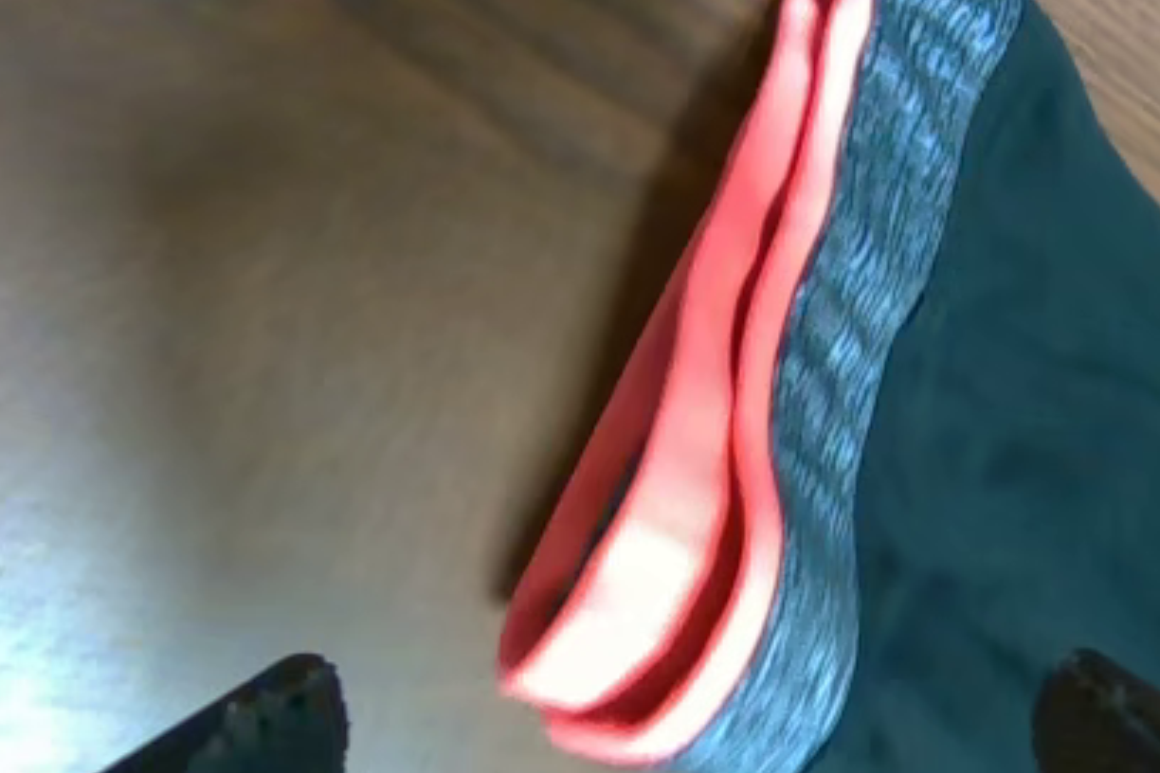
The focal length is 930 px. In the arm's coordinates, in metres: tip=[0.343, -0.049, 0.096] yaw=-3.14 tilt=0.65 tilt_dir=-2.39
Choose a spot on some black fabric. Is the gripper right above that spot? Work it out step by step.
Black fabric: at (1138, 501)
Where the gripper would land: (435, 520)
Offset right in the picture ≈ 0.203 m
Offset up in the picture ≈ -0.009 m (as if seen from straight overhead; perspective puts the point's pixel above the landing spot)
Picture right, in the arm's axes = (cos(yaw), sin(yaw)) = (cos(-3.14), sin(-3.14)) = (-1.000, -0.002)
Picture up, in the arm's axes = (-sin(yaw), cos(yaw)) = (0.002, -1.000)
Move = offset right · picture right + offset up · picture up = 0.203 · (-1.000, -0.002) + (-0.009) · (0.002, -1.000) = (-0.203, 0.009) m
Goal = tip + move = (0.343, -0.049) + (-0.203, 0.009) = (0.140, -0.040) m
Length of the move = √((-0.203)² + 0.009²) = 0.203 m
Lined up (within 0.02 m)? 0.203 ≥ 0.02, so no
